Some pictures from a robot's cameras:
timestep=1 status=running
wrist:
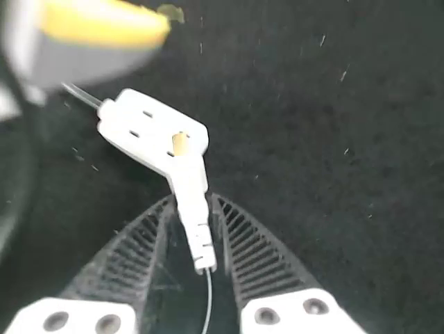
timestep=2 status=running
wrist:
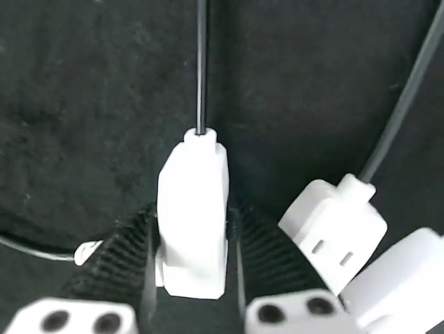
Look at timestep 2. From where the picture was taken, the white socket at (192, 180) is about 10.0 cm away.
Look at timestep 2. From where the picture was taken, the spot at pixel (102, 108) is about 10.9 cm away.
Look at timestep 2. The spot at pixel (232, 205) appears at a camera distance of 12.0 cm.
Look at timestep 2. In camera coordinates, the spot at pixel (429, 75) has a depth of 10.0 cm.
